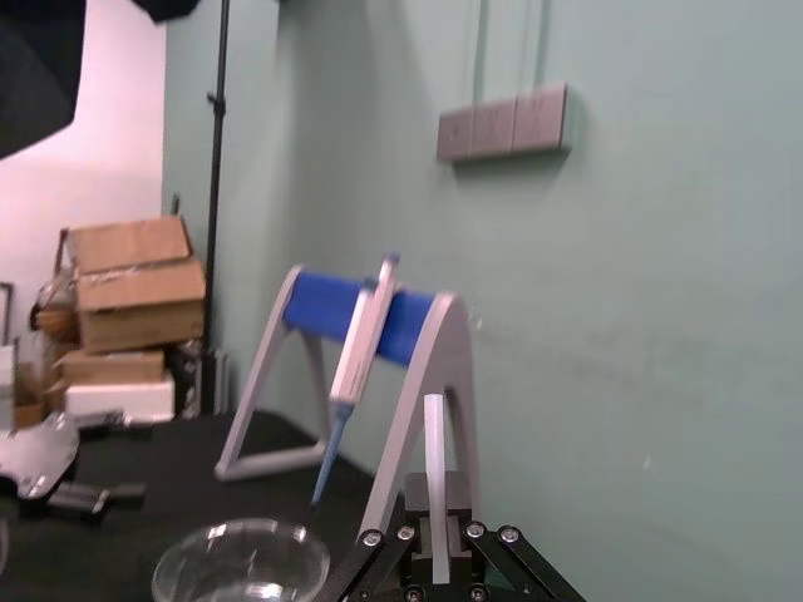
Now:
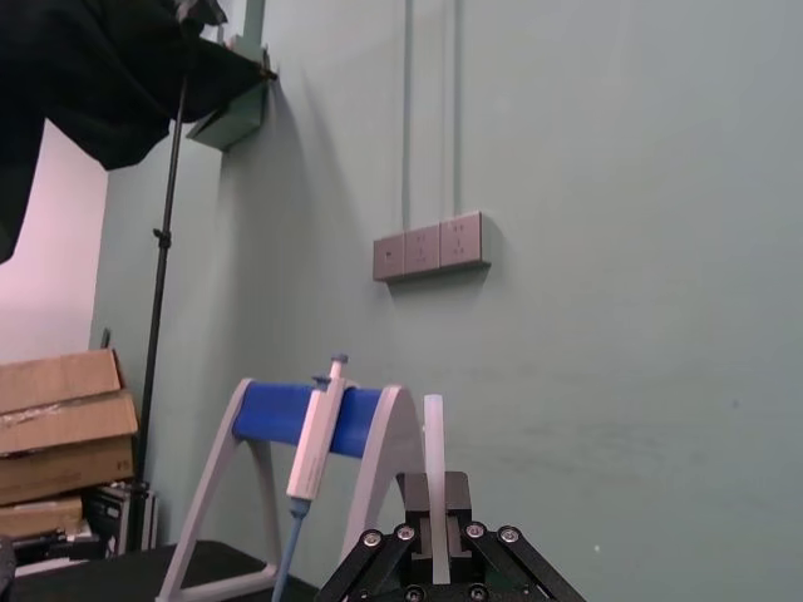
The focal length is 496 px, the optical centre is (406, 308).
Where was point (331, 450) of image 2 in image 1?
[377, 354]
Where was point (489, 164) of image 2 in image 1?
[584, 23]
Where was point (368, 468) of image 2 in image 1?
[413, 381]
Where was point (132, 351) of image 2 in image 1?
[199, 219]
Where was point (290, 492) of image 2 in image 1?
[334, 393]
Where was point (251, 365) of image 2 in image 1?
[310, 244]
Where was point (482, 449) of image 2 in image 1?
[538, 351]
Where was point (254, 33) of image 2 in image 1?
out of view
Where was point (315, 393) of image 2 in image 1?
[362, 296]
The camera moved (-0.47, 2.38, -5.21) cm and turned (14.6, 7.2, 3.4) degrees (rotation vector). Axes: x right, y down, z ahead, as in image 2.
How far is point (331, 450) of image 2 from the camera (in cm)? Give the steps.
Same point in image 1: (377, 354)
Lens distortion: small
With the camera's turn undone = (377, 354) rotated by (-14.6, -7.2, -3.4) degrees = (317, 493)
Parallax in y = 493 - 450 = 43 px
Pixels from centre = 493 - 308 = 185 px
Depth = (focal length * move down - pixels from centre * move ahead) / parallax = (496 * 2.38 - 185 * (-5.21)) / 43 = (1180.48 - (-963.85)) / 43 = 2144.33 / 43 = 49.9 cm
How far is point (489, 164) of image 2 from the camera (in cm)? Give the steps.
Same point in image 1: (584, 23)
Lens distortion: small
With the camera's turn undone = (584, 23) rotated by (-14.6, -7.2, -3.4) degrees = (491, 172)
Parallax in y = 172 - 164 = 8 px, too small to triangulate
Depth ~ 89.8 cm
